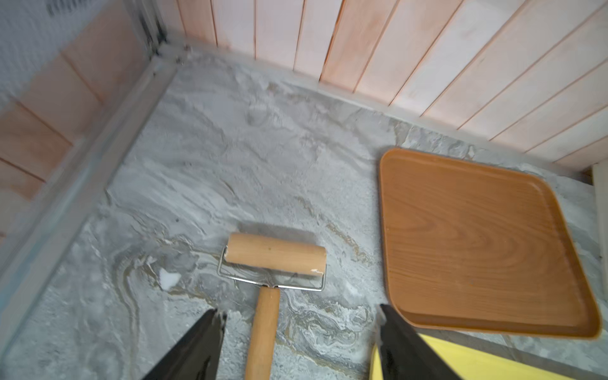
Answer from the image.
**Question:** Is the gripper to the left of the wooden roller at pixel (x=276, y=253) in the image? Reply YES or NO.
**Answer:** NO

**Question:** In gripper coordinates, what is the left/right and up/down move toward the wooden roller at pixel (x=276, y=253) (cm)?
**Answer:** left by 2.4 and down by 6.5

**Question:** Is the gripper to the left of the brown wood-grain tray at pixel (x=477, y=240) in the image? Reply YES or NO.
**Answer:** YES

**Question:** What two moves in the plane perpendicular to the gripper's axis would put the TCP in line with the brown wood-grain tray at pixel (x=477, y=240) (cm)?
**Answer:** right by 25.2 and down by 10.2

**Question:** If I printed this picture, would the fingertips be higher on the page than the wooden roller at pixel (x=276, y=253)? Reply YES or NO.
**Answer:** NO

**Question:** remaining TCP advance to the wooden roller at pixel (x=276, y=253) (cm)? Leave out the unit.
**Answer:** 11.2

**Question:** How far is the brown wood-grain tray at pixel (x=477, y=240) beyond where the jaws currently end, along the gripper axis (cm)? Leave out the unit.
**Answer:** 17.7

